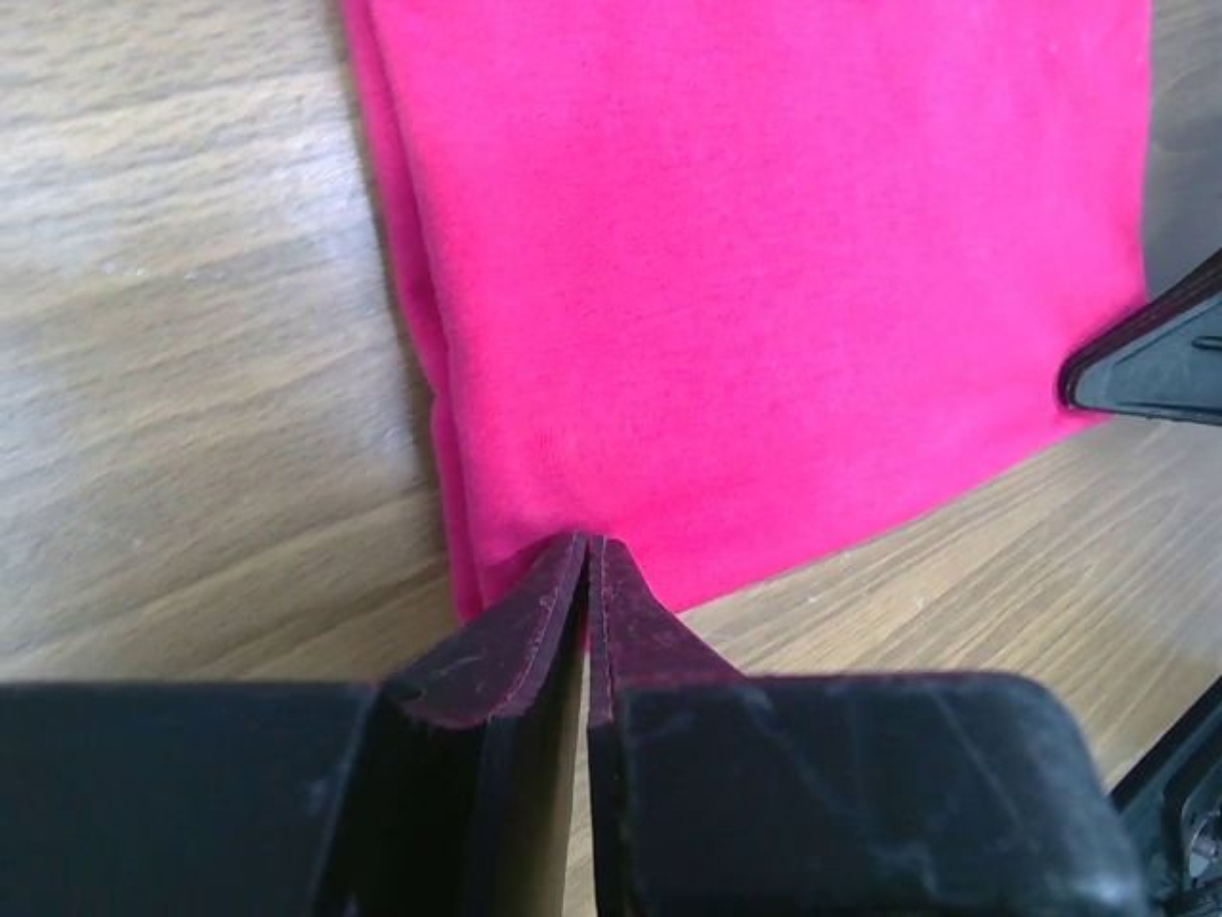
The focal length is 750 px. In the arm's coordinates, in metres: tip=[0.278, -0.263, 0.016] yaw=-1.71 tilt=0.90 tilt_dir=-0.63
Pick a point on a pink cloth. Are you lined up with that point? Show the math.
Pink cloth: pixel (753, 268)
Going straight down, the gripper lands at: (572, 544)
Offset right in the picture ≈ 0.047 m
Offset up in the picture ≈ 0.058 m
Picture right, in the arm's axes = (cos(yaw), sin(yaw)) = (cos(-1.71), sin(-1.71)) = (-0.139, -0.990)
Picture up, in the arm's axes = (-sin(yaw), cos(yaw)) = (0.990, -0.139)
Move = offset right · picture right + offset up · picture up = 0.047 · (-0.139, -0.990) + 0.058 · (0.990, -0.139) = (0.051, -0.055) m
Target = tip + move = (0.278, -0.263) + (0.051, -0.055) = (0.329, -0.318) m
Length of the move = √(0.051² + (-0.055)²) = 0.075 m
Lined up (within 0.02 m)? 0.075 ≥ 0.02, so no
